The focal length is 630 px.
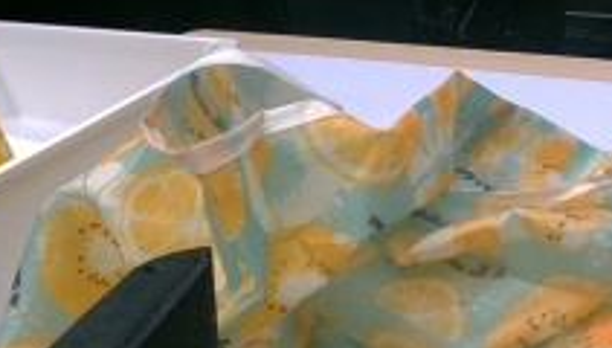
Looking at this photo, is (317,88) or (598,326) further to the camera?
(317,88)

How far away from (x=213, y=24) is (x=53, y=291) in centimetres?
160.1

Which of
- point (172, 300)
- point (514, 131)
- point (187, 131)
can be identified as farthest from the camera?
point (514, 131)

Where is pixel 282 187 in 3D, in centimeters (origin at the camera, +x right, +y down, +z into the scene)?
(-0.6, 0.4, 19.3)

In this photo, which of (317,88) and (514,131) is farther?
(317,88)

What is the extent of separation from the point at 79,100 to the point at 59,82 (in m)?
0.021

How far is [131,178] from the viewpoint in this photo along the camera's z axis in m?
0.224

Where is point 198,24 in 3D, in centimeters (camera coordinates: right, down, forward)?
(-27.2, -38.8, 176.5)

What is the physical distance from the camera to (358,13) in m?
1.710

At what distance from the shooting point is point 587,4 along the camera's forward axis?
6.773 feet

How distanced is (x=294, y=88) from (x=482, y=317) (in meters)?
0.091

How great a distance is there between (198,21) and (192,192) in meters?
1.602

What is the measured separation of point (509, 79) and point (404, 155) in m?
0.289

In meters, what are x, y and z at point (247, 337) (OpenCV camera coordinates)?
(-0.017, 0.050, 0.190)

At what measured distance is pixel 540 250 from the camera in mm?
172

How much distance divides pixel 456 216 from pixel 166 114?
9.8cm

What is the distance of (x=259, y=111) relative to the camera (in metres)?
0.194

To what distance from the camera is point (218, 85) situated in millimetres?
192

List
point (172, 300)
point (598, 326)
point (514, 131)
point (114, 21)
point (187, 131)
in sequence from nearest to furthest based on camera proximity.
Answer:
point (172, 300) < point (598, 326) < point (187, 131) < point (514, 131) < point (114, 21)

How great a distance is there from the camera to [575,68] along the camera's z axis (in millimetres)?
478

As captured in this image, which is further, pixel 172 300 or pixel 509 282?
pixel 509 282

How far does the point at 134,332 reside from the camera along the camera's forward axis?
7.4 centimetres

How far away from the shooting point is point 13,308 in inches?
8.63
